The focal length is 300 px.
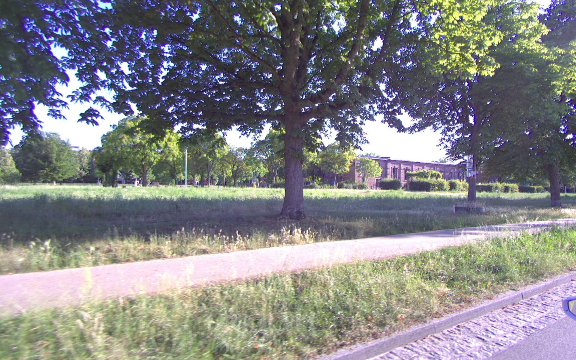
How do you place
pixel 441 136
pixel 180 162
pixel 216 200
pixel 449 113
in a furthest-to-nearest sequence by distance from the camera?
pixel 180 162 → pixel 441 136 → pixel 449 113 → pixel 216 200

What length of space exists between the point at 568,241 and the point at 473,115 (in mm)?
8596

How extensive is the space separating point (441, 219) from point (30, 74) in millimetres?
12617

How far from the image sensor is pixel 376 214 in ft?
31.0

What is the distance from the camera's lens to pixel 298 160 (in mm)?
8982

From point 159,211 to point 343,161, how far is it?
159 feet

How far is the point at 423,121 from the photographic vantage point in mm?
14961

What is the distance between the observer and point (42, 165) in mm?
62588

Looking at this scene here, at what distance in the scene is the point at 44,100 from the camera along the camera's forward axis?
28.5 feet

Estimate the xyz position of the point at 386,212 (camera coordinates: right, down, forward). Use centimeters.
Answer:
(334, 101, 1025)

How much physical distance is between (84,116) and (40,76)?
132cm

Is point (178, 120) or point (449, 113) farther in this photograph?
point (449, 113)

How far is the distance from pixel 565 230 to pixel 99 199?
1394 cm

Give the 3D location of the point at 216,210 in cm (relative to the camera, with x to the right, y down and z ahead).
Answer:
(-230, 85, 919)

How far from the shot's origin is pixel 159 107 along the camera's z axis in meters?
8.97

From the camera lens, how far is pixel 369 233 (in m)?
7.25

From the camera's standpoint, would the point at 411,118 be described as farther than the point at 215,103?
Yes

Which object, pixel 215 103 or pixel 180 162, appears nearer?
pixel 215 103

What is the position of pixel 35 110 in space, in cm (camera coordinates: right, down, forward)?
(-777, -211, 900)

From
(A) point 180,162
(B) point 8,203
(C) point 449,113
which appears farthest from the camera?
(A) point 180,162

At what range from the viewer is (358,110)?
8979 mm

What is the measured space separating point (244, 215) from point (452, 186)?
5456 cm

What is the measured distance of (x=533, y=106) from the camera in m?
12.9
